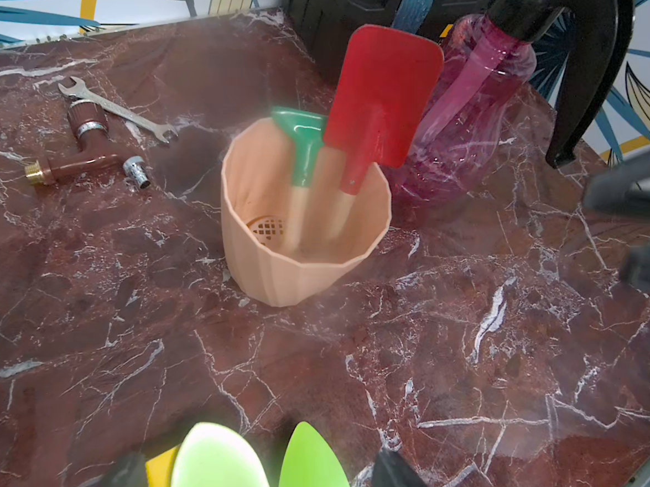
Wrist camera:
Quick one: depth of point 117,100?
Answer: Around 0.417 metres
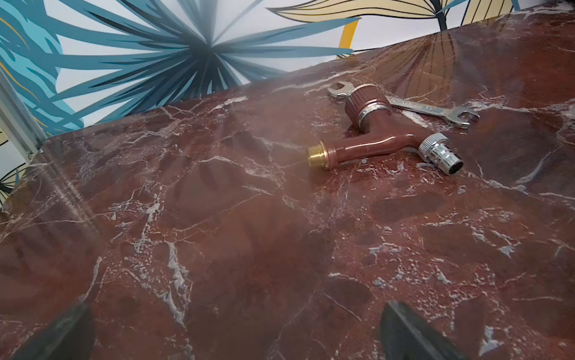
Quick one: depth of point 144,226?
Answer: Around 0.266 metres
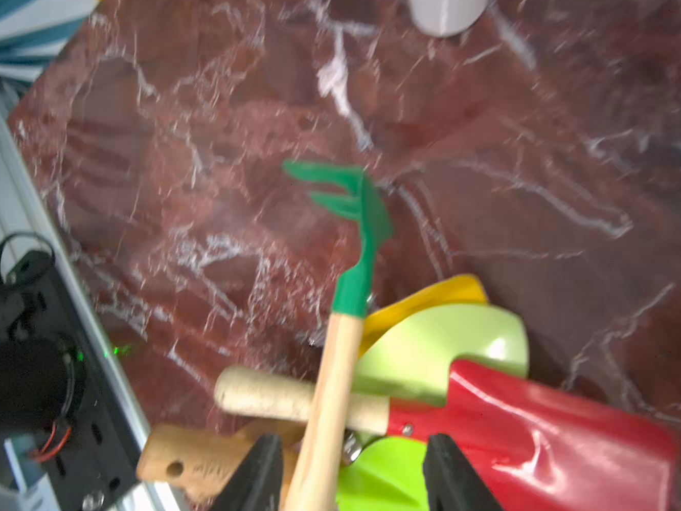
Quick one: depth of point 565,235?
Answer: Around 0.183 metres
